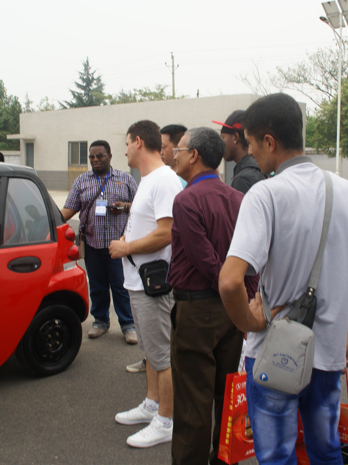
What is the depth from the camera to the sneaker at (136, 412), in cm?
309.3
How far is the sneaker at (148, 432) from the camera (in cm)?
287.3
